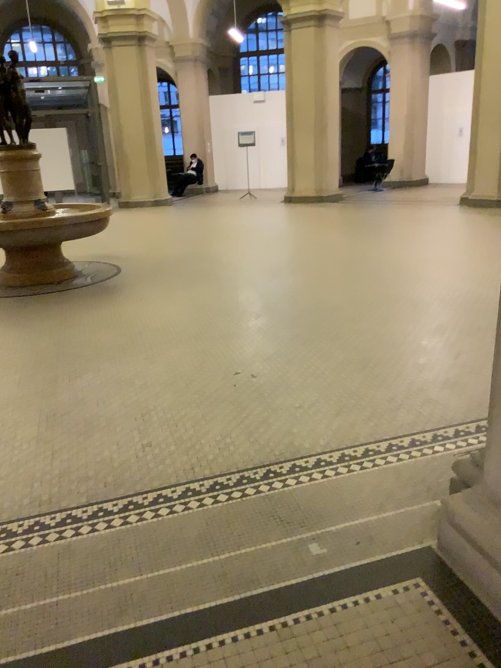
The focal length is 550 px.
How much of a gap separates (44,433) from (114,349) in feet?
4.15

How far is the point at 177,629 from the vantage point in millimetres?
1700

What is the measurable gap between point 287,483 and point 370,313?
8.29ft

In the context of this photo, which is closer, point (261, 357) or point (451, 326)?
point (261, 357)

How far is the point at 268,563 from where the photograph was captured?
6.40ft

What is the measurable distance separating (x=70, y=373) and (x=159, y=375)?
0.63 m

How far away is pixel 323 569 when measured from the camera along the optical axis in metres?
1.91

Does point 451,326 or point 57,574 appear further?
point 451,326

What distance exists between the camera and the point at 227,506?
89.8 inches

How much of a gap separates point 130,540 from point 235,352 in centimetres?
201

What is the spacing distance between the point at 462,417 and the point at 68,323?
11.1ft

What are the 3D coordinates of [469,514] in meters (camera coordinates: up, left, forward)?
(-0.61, -0.72, 1.81)

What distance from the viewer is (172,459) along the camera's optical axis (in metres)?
2.65

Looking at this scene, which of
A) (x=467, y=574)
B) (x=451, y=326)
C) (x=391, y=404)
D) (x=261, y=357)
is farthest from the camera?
(x=451, y=326)

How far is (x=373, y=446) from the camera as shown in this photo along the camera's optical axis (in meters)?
2.67

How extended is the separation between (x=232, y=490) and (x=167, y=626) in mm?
730

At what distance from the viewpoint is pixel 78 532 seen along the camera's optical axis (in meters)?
2.17

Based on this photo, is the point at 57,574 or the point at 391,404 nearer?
the point at 57,574

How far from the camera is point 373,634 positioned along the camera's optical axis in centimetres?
164

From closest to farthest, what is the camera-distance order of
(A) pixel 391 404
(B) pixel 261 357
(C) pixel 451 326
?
(A) pixel 391 404 → (B) pixel 261 357 → (C) pixel 451 326

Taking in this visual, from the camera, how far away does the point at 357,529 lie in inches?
82.5

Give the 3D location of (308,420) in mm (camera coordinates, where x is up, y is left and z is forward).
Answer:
(-502, -315, 2969)

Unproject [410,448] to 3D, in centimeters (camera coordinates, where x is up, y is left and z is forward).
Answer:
(-58, -76, 262)
